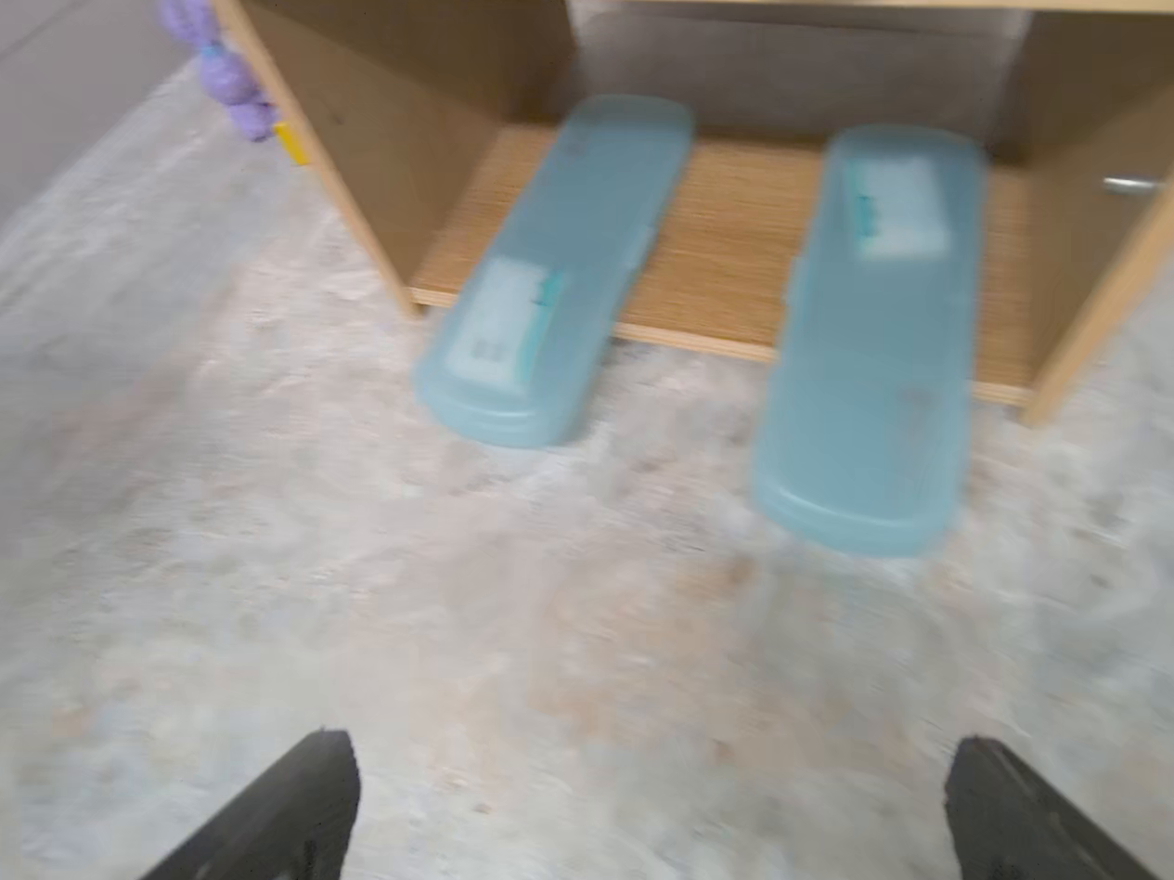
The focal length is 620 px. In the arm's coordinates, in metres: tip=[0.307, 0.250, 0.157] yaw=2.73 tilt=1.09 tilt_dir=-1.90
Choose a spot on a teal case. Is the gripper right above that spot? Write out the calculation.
Teal case: at (857, 472)
Going straight down, the gripper lands at: (718, 825)
Offset right in the picture ~ 0.059 m
Offset up in the picture ~ 0.102 m
Picture right, in the arm's axes = (cos(yaw), sin(yaw)) = (cos(2.73), sin(2.73)) = (-0.916, 0.400)
Picture up, in the arm's axes = (-sin(yaw), cos(yaw)) = (-0.400, -0.916)
Move = offset right * picture right + offset up * picture up = 0.059 * (-0.916, 0.400) + 0.102 * (-0.400, -0.916) = (-0.095, -0.070) m
New position = tip + move = (0.307, 0.250) + (-0.095, -0.070) = (0.212, 0.180) m
Length of the move = sqrt((-0.095)**2 + (-0.070)**2) = 0.118 m
Lined up (within 0.02 m)? 0.118 >= 0.02, so no
